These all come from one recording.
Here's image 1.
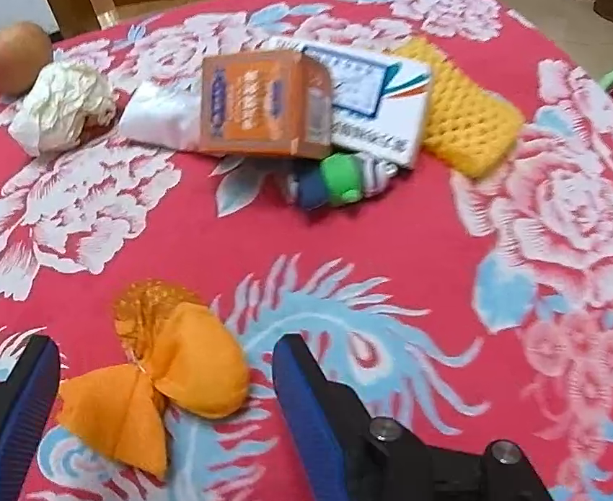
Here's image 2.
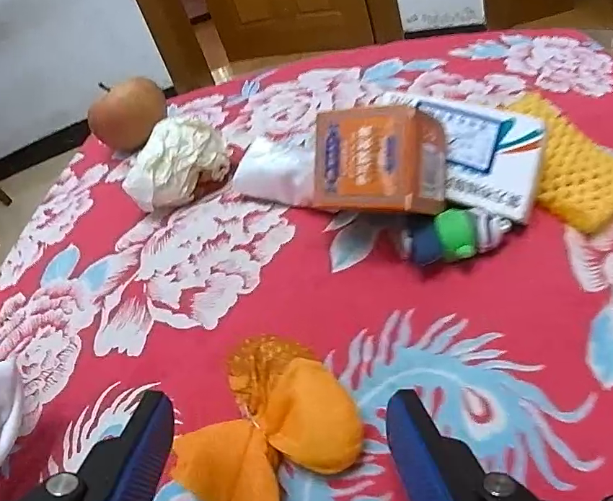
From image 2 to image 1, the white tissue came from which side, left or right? right
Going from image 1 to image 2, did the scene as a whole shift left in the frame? no
